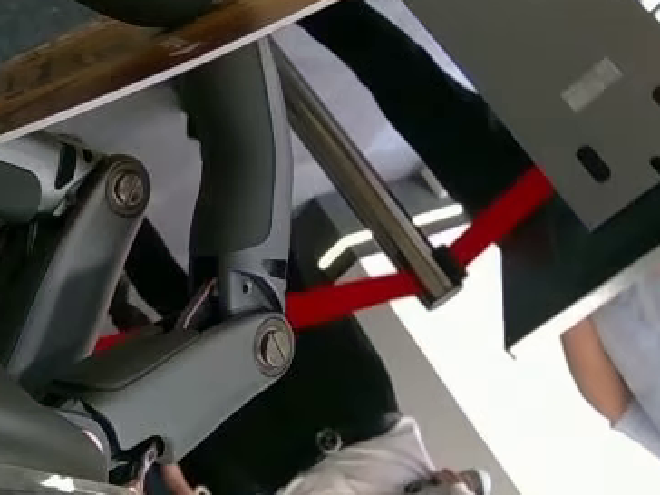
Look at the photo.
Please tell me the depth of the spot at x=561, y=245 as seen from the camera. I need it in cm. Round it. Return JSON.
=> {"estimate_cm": 105}
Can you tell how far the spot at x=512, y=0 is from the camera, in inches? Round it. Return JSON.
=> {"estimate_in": 40}
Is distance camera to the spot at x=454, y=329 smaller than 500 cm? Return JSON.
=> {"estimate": true}
